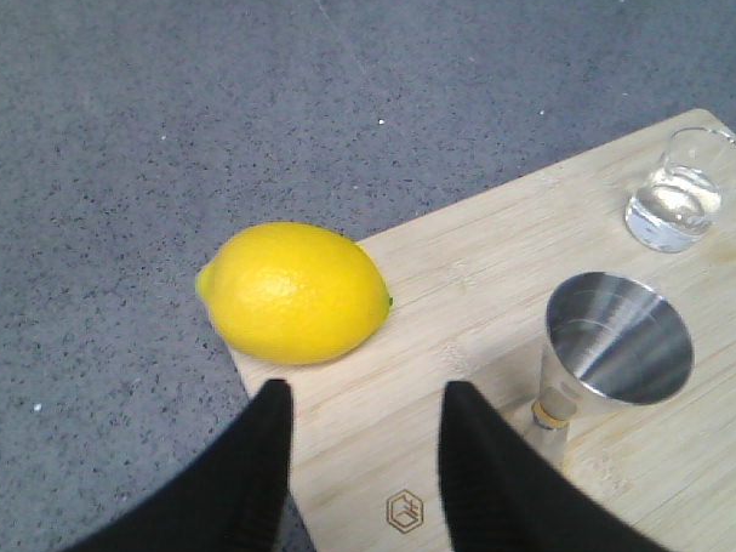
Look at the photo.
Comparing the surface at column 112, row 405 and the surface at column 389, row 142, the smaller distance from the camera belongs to the surface at column 112, row 405.
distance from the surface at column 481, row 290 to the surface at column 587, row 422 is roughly 8.6 cm
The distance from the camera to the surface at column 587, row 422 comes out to 29.9 cm.
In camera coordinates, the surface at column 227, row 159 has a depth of 40.0 cm.
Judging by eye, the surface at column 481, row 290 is 33.7 cm from the camera.
